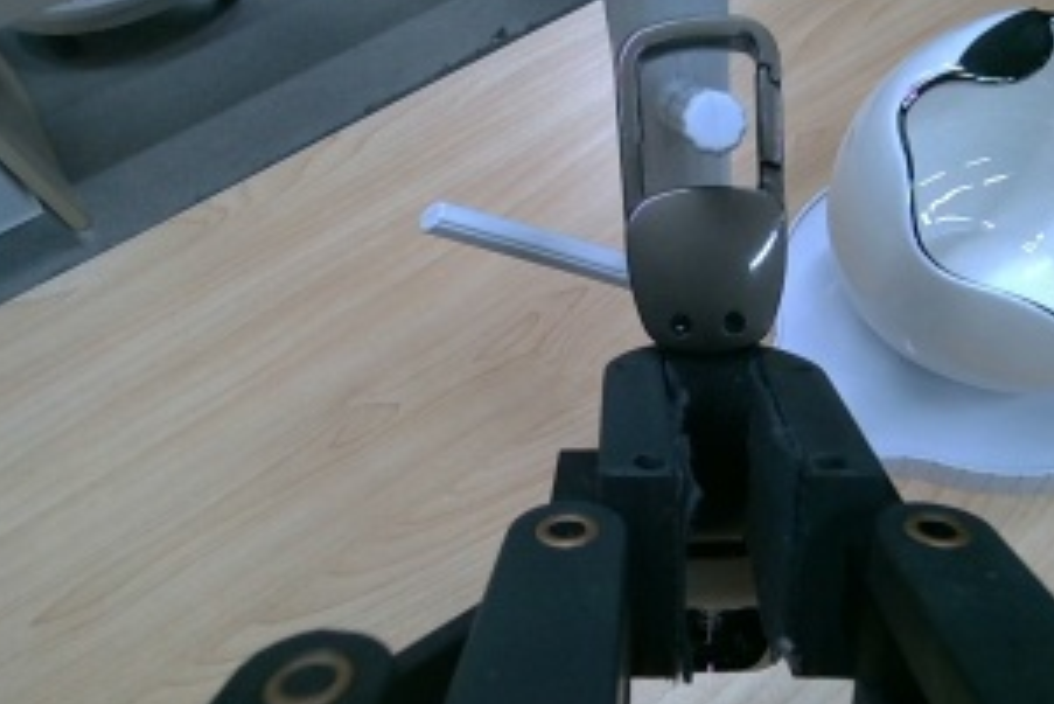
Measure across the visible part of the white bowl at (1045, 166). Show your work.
True size ≈ 12.1 cm
Edges: (1038, 12), (1038, 387)
Size in pixels = 387 - 12 = 375 px
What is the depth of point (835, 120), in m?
0.400
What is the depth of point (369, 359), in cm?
34.1
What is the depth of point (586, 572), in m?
0.068
